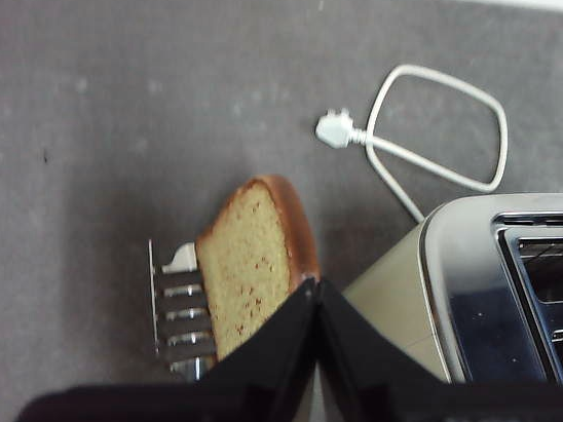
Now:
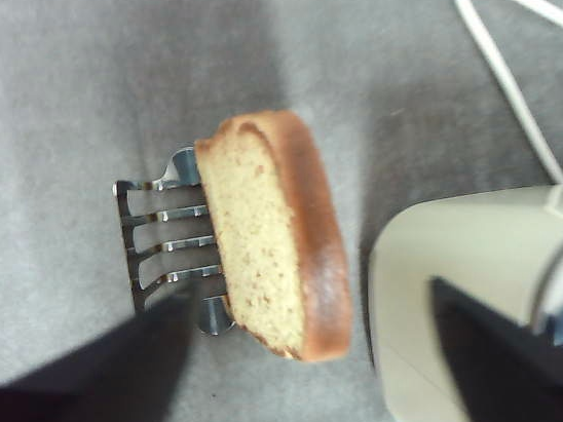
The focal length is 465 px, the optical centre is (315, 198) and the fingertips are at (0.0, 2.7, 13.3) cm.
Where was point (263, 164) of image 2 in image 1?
[261, 199]
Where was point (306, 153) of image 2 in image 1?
[292, 196]
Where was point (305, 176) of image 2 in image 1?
[292, 205]
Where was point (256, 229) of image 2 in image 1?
[251, 254]
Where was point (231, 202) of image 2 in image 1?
[229, 255]
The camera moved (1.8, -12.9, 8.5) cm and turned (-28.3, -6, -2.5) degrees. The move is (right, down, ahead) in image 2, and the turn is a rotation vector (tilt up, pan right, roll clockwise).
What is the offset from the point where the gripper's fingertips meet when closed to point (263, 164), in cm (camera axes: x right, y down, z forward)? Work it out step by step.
Match in image 1: (261, 199)
Lens distortion: small
Without the rotation = (261, 199) rotated by (28.3, 6, 2.5) degrees = (313, -52)
Disparity in y = -52 - 164 = -216 px
Pixels from centre = -52 - 198 = -250 px
Depth = (focal length * move down - pixels from centre * move ahead) / disparity = (465 * (-12.9) - (-250) * 8.5) / (-216) = (-5998.5 - (-2125)) / (-216) = -3873.5 / (-216) = 17.9 cm
Right of the camera = (x - centre x) * depth / focal length = (263 - 315) * 17.9 / 465 = -2.0 cm
Down from the camera = (y - centre y) * depth / focal length = (164 - 198) * 17.9 / 465 = -1.3 cm
From the fingertips = (right, down, depth) - fingertips = (-2.0, -1.3, 17.9) - (0.0, 2.7, 13.3) = (-2.0, -4.0, 4.6) cm
Would closing now pinch that exact spot? no
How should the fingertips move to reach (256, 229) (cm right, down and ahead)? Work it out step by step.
Match in image 1: (251, 254)
Lens distortion: small
Without the rotation = (251, 254) rotated by (28.3, 6, 2.5) degrees = (301, 14)
Disparity in y = 14 - 229 = -215 px
Pixels from centre = 14 - 198 = -184 px
Depth = (focal length * move down - pixels from centre * move ahead) / disparity = (465 * (-12.9) - (-184) * 8.5) / (-215) = (-5998.5 - (-1564)) / (-215) = -4434.5 / (-215) = 20.6 cm
Right of the camera = (x - centre x) * depth / focal length = (256 - 315) * 20.6 / 465 = -2.6 cm
Down from the camera = (y - centre y) * depth / focal length = (229 - 198) * 20.6 / 465 = 1.4 cm
From the fingertips = (right, down, depth) - fingertips = (-2.6, 1.4, 20.6) - (0.0, 2.7, 13.3) = (-2.6, -1.3, 7.3) cm
Would closing now pinch that exact spot? no
